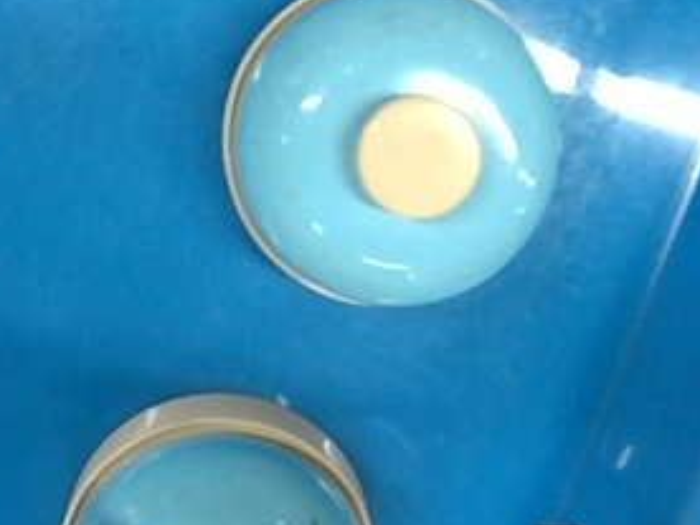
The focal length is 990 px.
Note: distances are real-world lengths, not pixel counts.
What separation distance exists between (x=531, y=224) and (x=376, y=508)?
0.243 ft

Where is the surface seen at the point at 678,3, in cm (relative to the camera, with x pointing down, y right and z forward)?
(-5.3, 6.7, 19.9)

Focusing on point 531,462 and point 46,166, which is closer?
point 46,166

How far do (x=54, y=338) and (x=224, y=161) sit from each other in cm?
5.0

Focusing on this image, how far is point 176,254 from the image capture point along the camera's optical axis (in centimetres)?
19.9

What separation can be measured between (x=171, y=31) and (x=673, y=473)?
0.426 ft

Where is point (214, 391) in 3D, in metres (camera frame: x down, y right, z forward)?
(0.027, -0.028, 0.205)

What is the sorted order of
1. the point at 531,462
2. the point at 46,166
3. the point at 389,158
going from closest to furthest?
the point at 389,158 → the point at 46,166 → the point at 531,462

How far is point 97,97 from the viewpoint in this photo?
0.625 feet

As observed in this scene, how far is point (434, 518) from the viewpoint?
215 millimetres

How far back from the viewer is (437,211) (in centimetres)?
16.0

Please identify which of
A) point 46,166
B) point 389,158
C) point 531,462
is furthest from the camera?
point 531,462

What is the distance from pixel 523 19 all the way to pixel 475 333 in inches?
2.57

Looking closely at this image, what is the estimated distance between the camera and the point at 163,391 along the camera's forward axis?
0.204m

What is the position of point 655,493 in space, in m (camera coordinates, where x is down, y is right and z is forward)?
(0.045, 0.059, 0.197)

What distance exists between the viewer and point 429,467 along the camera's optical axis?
8.38 inches

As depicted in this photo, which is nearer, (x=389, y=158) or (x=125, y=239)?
(x=389, y=158)

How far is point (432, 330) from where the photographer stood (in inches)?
8.15

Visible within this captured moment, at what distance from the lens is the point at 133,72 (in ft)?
0.625

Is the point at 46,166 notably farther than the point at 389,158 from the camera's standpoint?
Yes

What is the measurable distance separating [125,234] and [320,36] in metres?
0.061

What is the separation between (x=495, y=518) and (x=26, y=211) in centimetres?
11.8

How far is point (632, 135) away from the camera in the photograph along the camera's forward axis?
20.3cm
